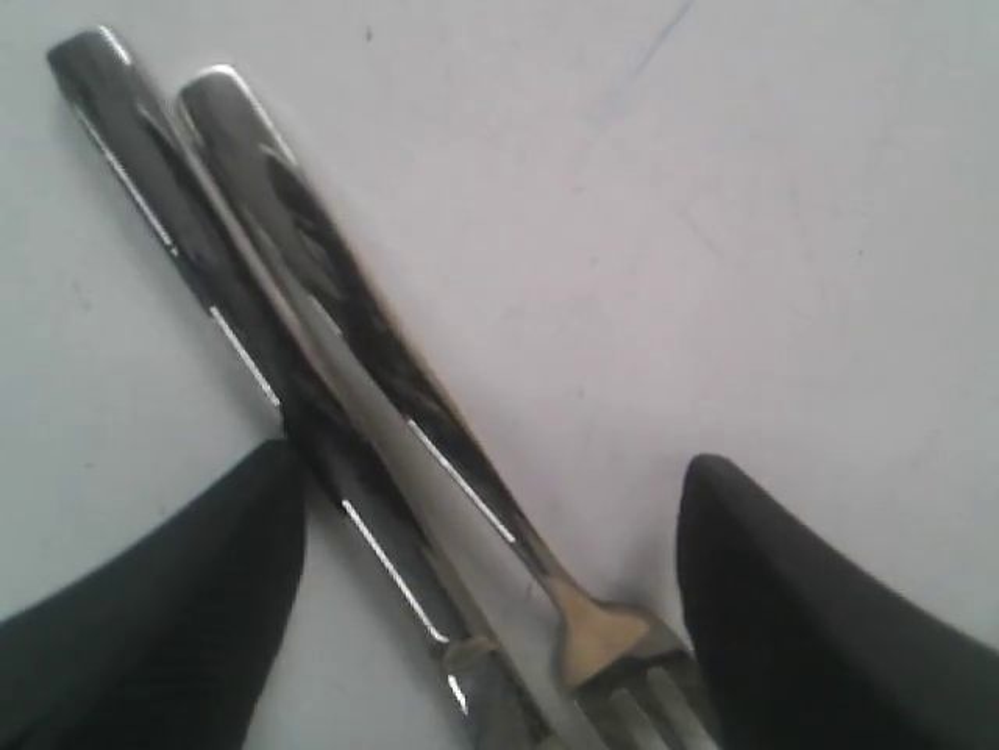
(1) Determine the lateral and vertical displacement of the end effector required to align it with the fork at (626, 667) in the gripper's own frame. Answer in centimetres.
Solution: To center the fork at (626, 667) on the tool axis, the gripper moves 2.2 cm right and 3.0 cm down.
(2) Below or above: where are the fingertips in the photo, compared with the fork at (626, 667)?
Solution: In the photo, the fingertips are above the fork at (626, 667).
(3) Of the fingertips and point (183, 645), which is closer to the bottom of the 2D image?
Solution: Point (183, 645) is nearer the bottom of the 2D image than the fingertips.
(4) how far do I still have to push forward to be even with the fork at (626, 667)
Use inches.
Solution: Along where the gripper points, the separation between its tips and the fork at (626, 667) is 0.4 in.
